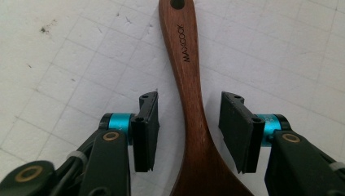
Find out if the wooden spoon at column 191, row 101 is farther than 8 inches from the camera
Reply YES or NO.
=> NO.
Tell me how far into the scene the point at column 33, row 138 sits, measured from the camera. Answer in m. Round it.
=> About 0.11 metres.
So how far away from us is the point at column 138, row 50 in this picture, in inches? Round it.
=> It's 5 inches away.
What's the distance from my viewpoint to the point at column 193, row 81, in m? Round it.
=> 0.09 metres or so.
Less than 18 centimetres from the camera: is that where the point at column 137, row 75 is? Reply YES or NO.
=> YES.
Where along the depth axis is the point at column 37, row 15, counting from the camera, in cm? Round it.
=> Around 13 centimetres.
